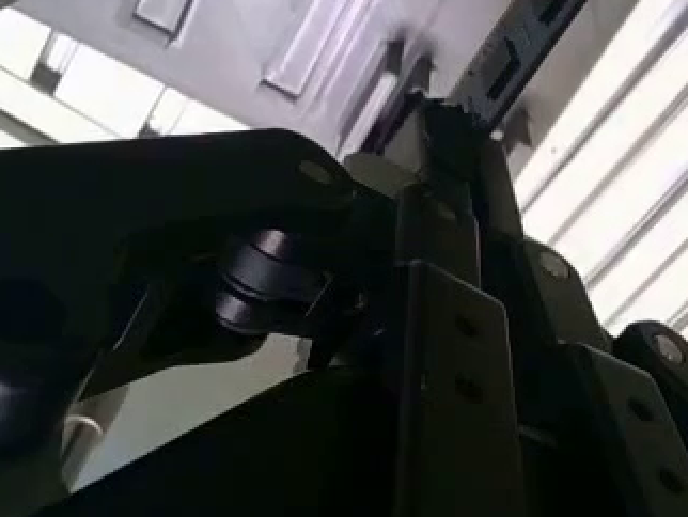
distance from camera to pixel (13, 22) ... 27.8 cm
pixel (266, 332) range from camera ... 10.7 cm
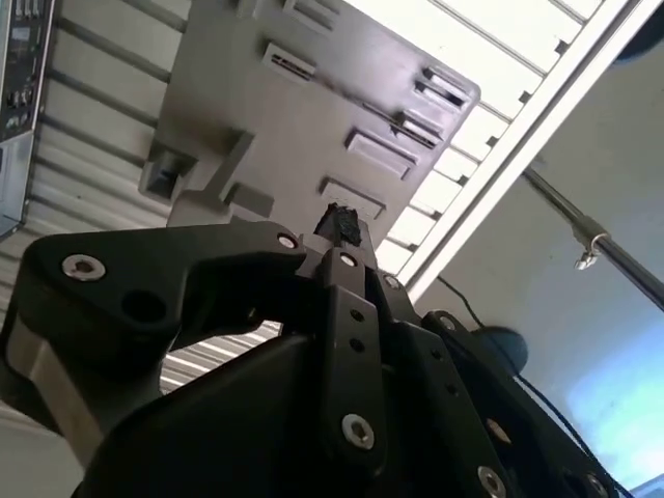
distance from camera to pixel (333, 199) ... 35.5 cm
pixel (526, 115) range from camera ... 32.9 cm
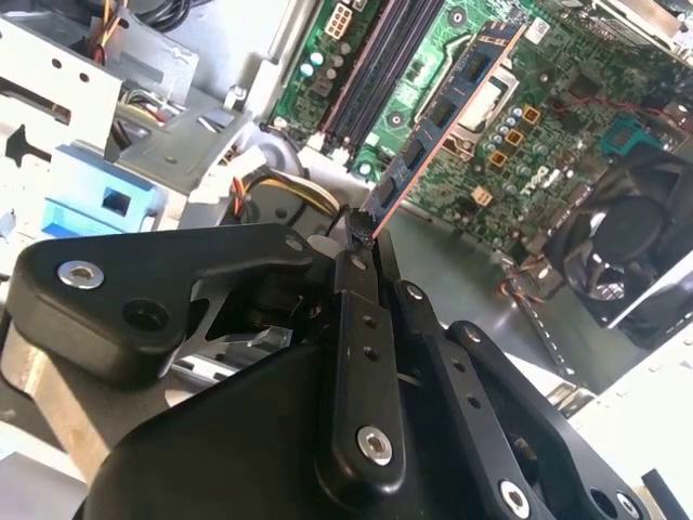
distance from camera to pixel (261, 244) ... 10.4 cm
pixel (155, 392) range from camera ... 6.9 cm
